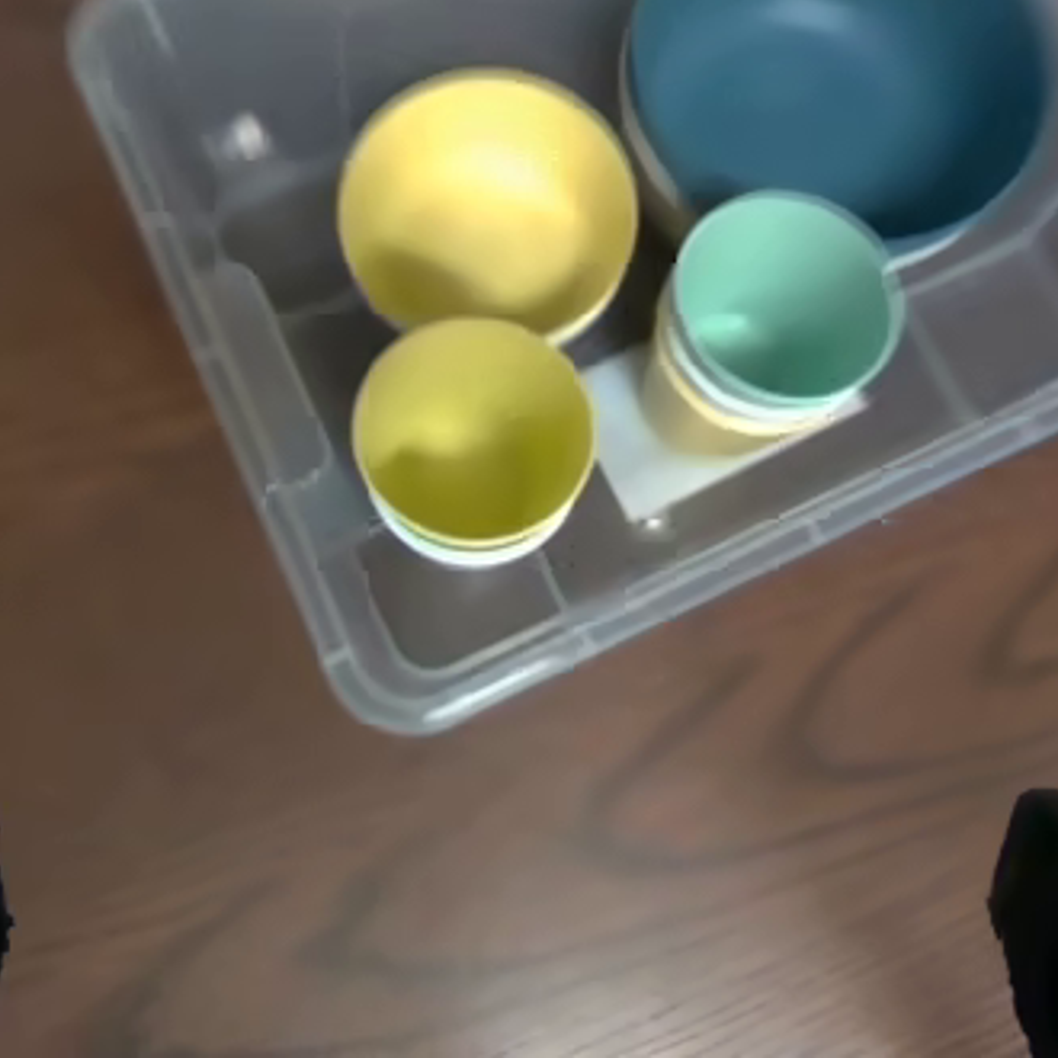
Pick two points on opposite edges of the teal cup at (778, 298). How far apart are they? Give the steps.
Actual span ≈ 7.9 cm
Edge pixels: (676, 260), (895, 343)
Span in the image = √((895 − 676)² + (343 − 260)²) = 234 px
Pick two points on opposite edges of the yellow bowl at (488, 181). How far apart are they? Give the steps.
Actual span ≈ 11.8 cm
Edge pixels: (342, 190), (636, 215)
Span in the image = √((636 − 342)² + (215 − 190)²) = 295 px
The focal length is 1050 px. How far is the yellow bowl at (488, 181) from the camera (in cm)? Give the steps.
Distance = focal length × actual span / span in the image = 1050 × 11.8 / 295 = 42.0 cm
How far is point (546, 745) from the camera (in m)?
0.44
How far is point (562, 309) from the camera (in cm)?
44.3
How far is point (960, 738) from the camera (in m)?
0.44
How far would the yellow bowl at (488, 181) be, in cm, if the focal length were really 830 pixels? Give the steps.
Distance = focal length × actual span / span in the image = 830 × 11.8 / 295 = 33.2 cm
